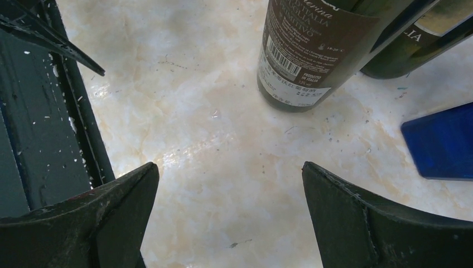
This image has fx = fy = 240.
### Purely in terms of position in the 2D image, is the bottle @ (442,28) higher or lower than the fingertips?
Higher

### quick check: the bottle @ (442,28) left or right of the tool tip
Right

